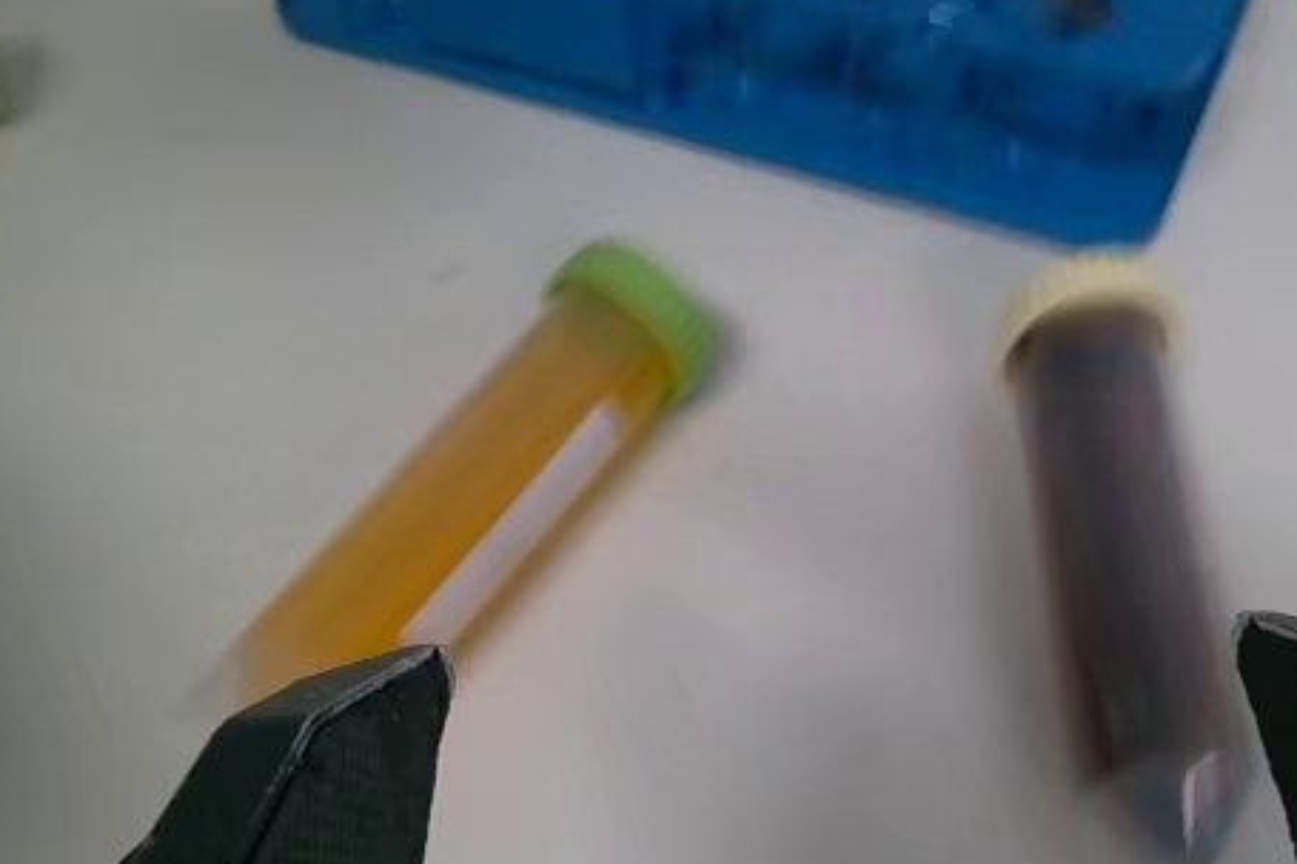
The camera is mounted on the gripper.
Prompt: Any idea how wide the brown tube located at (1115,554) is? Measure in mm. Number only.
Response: 27

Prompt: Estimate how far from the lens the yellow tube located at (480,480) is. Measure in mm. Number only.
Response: 205

